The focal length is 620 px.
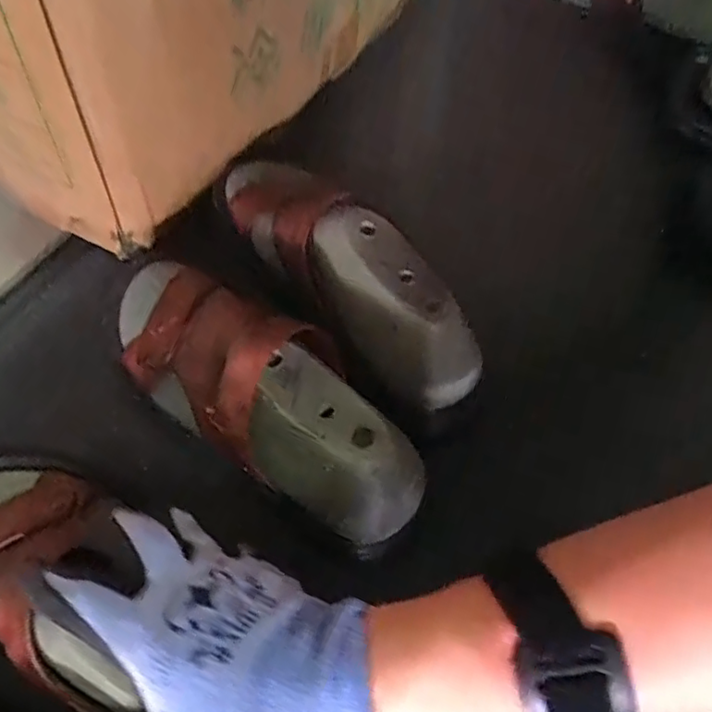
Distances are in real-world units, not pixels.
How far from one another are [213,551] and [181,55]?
321 mm

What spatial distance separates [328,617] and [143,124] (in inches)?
14.14

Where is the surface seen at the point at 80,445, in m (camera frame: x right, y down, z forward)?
(-0.211, 0.068, 0.476)

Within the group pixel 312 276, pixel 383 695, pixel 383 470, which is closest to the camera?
pixel 383 695

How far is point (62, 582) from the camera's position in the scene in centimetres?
26.6

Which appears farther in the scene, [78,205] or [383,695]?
[78,205]

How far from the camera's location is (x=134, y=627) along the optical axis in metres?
0.25

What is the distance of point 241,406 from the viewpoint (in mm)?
341

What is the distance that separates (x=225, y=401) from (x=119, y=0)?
0.24 meters

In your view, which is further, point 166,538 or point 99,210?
point 99,210

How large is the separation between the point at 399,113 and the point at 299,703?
2.281 ft

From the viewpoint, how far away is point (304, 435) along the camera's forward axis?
1.088 feet

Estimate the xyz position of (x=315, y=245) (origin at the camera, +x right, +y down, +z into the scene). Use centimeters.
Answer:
(-2.6, -7.3, 40.8)

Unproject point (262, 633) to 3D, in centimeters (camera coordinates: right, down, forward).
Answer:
(-3.6, 10.8, 24.1)

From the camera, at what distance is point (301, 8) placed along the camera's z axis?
0.48m

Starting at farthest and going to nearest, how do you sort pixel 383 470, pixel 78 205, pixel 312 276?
pixel 78 205 > pixel 312 276 > pixel 383 470

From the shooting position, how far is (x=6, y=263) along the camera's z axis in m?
0.55

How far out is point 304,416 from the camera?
13.21 inches

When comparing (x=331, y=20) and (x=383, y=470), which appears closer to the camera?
(x=383, y=470)

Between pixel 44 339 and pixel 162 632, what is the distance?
35.9cm

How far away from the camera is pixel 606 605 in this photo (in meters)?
0.21

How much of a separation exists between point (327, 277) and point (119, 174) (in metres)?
0.20

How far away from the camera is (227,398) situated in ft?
1.13
